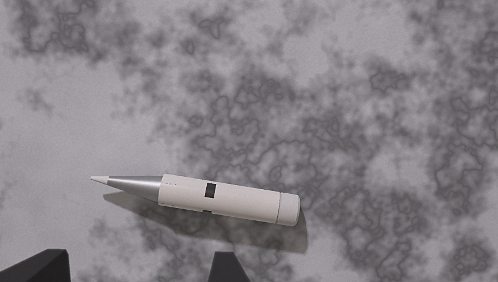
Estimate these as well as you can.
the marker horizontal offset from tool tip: Right 0.008 m.
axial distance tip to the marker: 0.082 m.
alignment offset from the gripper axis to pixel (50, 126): Left 0.066 m / up 0.020 m.
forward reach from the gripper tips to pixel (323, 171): 0.097 m.
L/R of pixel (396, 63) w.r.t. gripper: Right.
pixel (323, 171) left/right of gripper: Right.
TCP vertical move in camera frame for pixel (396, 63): Up.
